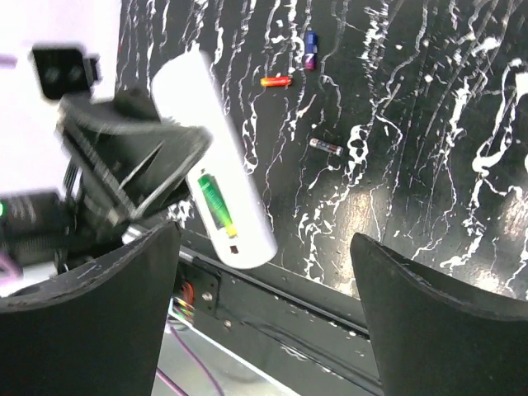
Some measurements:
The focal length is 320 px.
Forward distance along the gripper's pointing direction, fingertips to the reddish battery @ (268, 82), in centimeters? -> Roughly 32.1 centimeters
